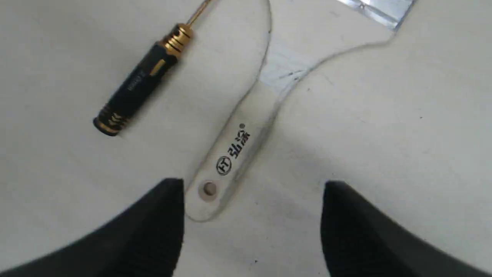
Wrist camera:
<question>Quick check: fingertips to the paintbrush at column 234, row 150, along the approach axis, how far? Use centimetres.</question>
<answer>10.1 cm.</answer>
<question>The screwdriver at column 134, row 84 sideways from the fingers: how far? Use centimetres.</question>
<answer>Left by 7.6 cm.</answer>
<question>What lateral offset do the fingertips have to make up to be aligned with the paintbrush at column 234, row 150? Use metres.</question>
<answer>Left by 0.011 m.</answer>
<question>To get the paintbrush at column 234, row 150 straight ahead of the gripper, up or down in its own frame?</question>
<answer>Down.</answer>
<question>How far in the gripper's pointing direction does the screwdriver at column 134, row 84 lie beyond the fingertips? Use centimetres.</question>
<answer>11.6 cm.</answer>
